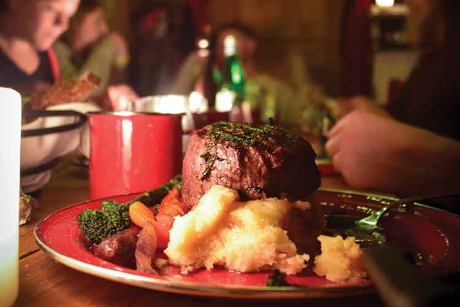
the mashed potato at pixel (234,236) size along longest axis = 9.6 centimeters.
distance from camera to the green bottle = 163.7 centimeters.
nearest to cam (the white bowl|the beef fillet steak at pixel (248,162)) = The beef fillet steak.
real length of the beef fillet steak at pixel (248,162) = 10.0 centimeters.
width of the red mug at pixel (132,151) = 8.9 centimeters.
